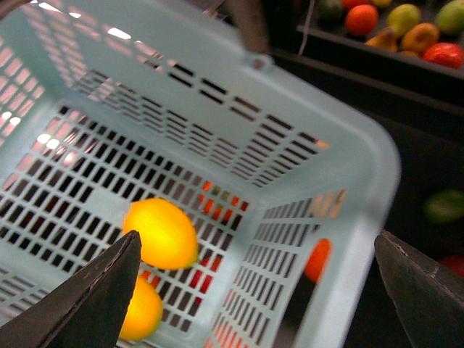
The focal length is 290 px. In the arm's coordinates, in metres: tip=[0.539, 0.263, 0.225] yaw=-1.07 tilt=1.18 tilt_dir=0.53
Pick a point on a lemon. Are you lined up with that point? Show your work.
Lemon: at (167, 230)
Spot straight below the gripper: (253, 331)
Error right in the image: about -0.089 m
Error up in the image: about 0.098 m
Image right, in the arm's axes = (cos(yaw), sin(yaw)) = (cos(-1.07), sin(-1.07)) = (0.480, -0.877)
Image up, in the arm's axes = (-sin(yaw), cos(yaw)) = (0.877, 0.480)
Move = error right * image right + error up * image up = -0.089 * (0.480, -0.877) + 0.098 * (0.877, 0.480) = (0.043, 0.125) m
New position = tip + move = (0.539, 0.263) + (0.043, 0.125) = (0.582, 0.388) m
Length of the move = sqrt(0.043^2 + 0.125^2) = 0.132 m
Lined up (within 0.02 m)? 0.132 >= 0.02, so no
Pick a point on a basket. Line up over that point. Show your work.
Basket: at (134, 101)
Spot straight below the gripper: (253, 331)
Error right in the image: about -0.122 m
Error up in the image: about 0.210 m
Image right, in the arm's axes = (cos(yaw), sin(yaw)) = (cos(-1.07), sin(-1.07)) = (0.480, -0.877)
Image up, in the arm's axes = (-sin(yaw), cos(yaw)) = (0.877, 0.480)
Move = error right * image right + error up * image up = -0.122 * (0.480, -0.877) + 0.210 * (0.877, 0.480) = (0.126, 0.208) m
New position = tip + move = (0.539, 0.263) + (0.126, 0.208) = (0.665, 0.471) m
Length of the move = sqrt(0.126^2 + 0.208^2) = 0.243 m
Lined up already (within 0.02 m)? 0.243 >= 0.02, so no
